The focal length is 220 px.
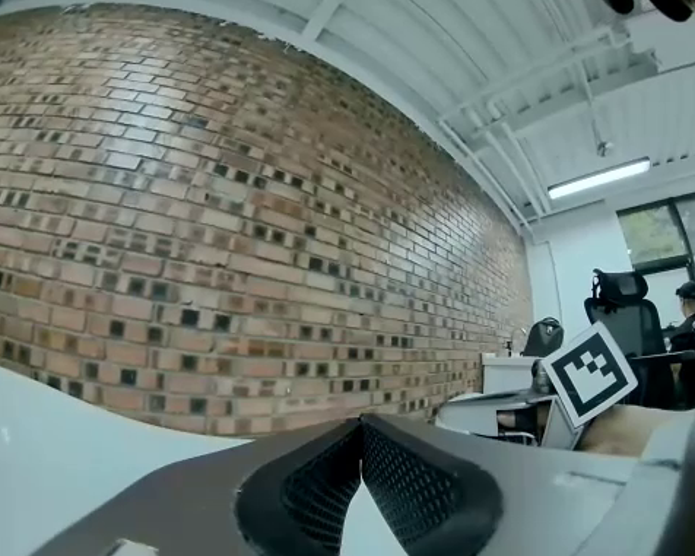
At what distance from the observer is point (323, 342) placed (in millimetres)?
711

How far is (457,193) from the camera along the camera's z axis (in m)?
1.537

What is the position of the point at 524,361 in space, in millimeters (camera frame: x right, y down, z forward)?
(1074, 481, 1056)

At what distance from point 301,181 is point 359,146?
0.431 m

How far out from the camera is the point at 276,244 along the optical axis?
69.2 centimetres

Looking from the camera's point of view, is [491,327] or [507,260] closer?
[491,327]

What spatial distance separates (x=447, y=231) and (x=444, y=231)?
3.5 centimetres

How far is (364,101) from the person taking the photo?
3.752 ft

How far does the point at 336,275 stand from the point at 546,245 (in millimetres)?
3207

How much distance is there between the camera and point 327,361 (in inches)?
27.66

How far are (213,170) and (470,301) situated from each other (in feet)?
4.916

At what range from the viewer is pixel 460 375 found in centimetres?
112.0

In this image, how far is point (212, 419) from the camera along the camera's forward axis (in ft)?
1.553

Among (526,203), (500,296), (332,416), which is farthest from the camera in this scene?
(526,203)

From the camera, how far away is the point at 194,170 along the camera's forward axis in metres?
0.585

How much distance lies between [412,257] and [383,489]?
1.046 meters

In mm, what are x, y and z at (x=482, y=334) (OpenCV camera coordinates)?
(934, 379, 1346)

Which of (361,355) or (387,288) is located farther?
(387,288)

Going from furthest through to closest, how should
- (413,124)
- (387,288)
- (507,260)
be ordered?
(507,260) > (413,124) > (387,288)

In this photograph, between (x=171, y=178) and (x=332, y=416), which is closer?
(x=171, y=178)

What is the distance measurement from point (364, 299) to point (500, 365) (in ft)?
3.572

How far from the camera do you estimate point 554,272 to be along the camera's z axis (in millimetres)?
2275

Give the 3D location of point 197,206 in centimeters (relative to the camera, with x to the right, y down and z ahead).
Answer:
(-44.1, -22.0, 57.5)
